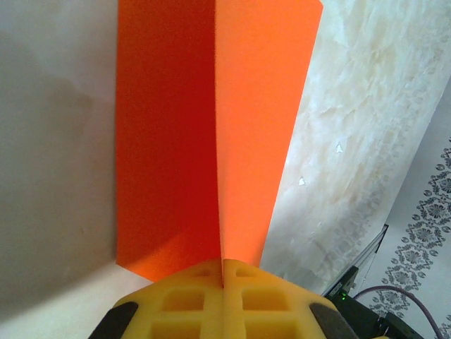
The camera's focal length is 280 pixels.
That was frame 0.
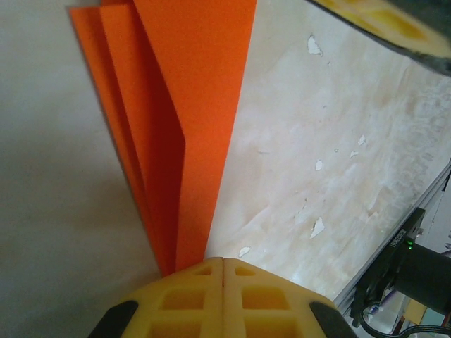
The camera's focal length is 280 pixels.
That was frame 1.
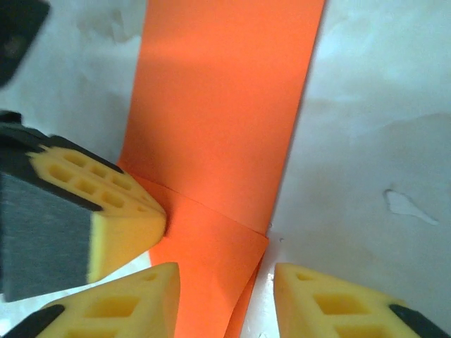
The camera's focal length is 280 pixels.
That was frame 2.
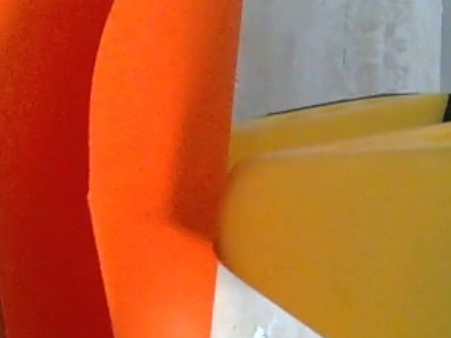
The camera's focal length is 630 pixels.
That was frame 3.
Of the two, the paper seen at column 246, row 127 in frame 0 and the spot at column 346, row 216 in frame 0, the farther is the spot at column 346, row 216 in frame 0.
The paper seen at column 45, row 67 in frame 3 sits 3.2 inches from the camera.
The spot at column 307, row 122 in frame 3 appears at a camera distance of 5.0 inches.
